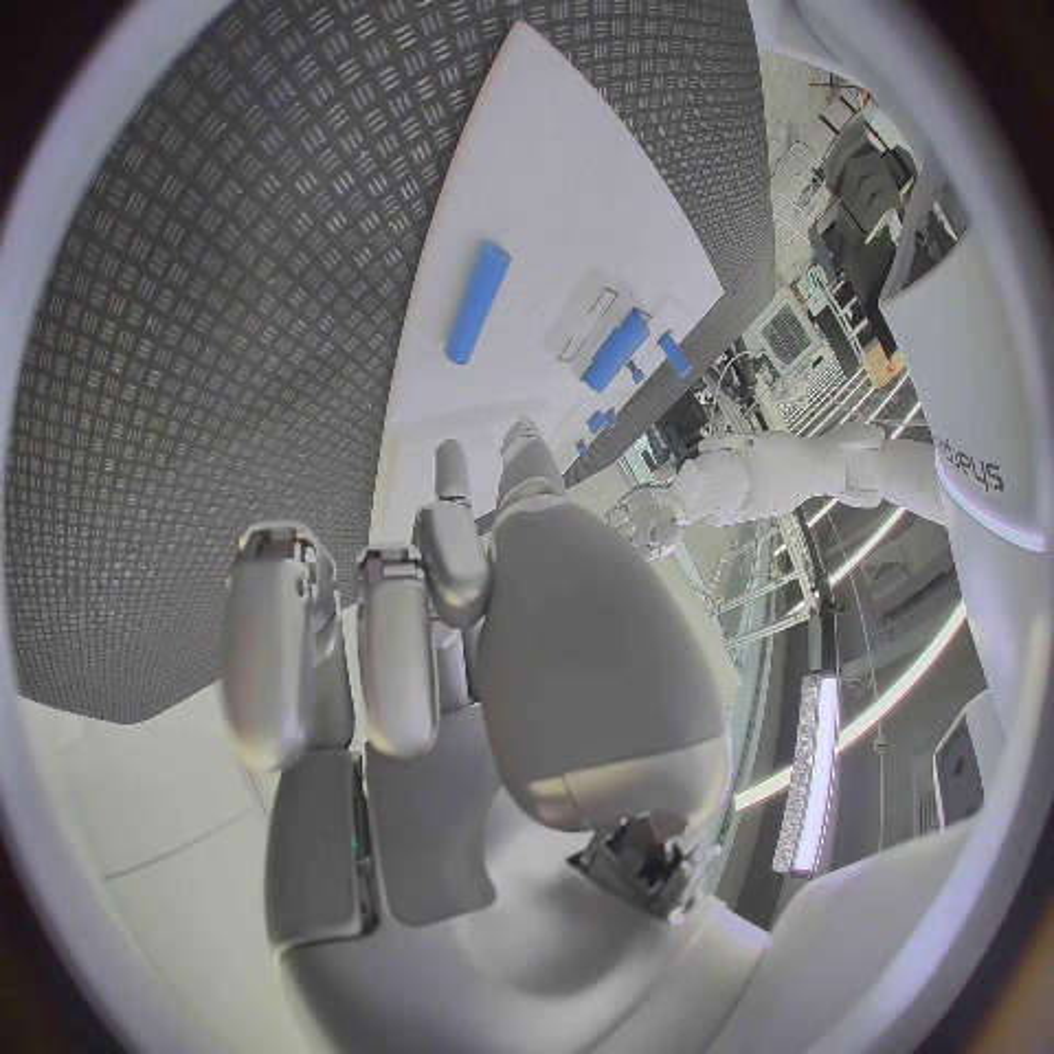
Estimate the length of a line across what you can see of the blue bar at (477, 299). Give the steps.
Physical size: about 4.8 cm
Edges: (455, 363), (497, 245)
Apparent size = sqrt((497 - 455)^2 + (363 - 245)^2) = 125 px
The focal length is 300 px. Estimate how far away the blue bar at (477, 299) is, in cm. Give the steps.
Distance from the camera = focal length * physical size / apparent size = 300 * 4.8 / 125 = 11.5 cm
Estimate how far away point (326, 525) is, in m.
0.212
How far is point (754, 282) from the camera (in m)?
0.305
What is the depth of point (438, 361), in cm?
15.6
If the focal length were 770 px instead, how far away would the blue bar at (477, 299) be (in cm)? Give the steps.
Distance from the camera = focal length * physical size / apparent size = 770 * 4.8 / 125 = 29.6 cm
